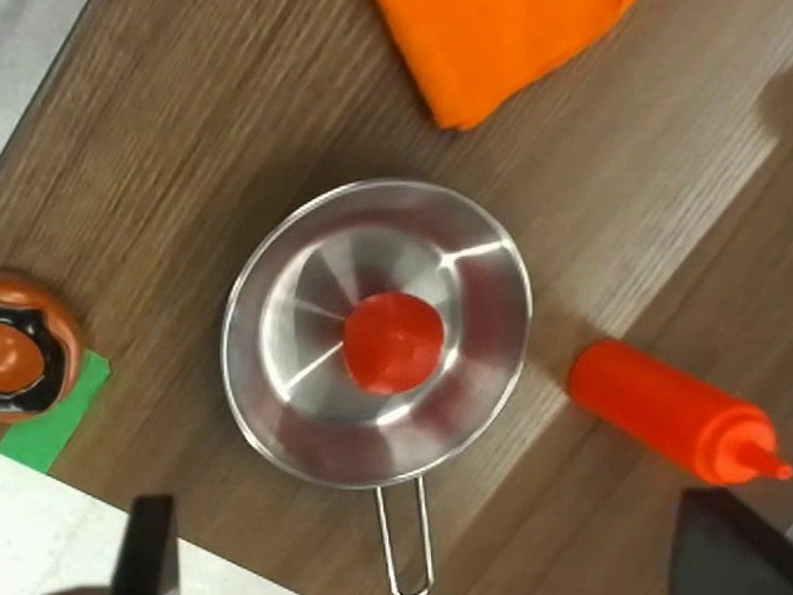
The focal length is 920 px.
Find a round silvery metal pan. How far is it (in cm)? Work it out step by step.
Position in the image: (269, 313)
Opposite edges: (312, 483), (438, 185)
Apparent span = sqrt((438 - 312)**2 + (483 - 185)**2) = 324 px
True span ~ 13.8 cm
Distance = focal length * true span / apparent span = 920 * 13.8 / 324 = 39.2 cm
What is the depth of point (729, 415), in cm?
34.7
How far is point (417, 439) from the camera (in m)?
0.425
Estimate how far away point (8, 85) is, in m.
0.968
